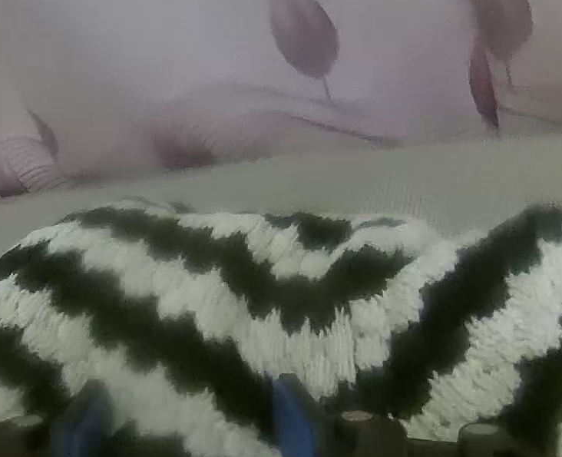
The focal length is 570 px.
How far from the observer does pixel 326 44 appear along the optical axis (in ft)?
1.42

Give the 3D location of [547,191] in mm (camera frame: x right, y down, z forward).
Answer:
(165, -24, 327)

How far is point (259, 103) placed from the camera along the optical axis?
475 millimetres

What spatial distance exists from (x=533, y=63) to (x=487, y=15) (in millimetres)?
45

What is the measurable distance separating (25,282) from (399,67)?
1.145 feet

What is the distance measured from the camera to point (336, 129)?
1.533 ft

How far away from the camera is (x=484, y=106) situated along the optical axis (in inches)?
16.23

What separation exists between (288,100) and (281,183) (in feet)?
0.26

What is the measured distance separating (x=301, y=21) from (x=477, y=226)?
218 millimetres

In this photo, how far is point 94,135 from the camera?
0.53m

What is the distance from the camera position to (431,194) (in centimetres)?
36.2

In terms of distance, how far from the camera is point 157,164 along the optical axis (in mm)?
528

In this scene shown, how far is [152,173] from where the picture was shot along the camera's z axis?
21.05 inches

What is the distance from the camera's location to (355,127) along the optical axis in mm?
462

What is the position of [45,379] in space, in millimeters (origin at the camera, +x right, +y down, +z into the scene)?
(-55, 36, 125)

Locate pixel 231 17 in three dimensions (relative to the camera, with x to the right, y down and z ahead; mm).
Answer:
(-36, -172, 443)
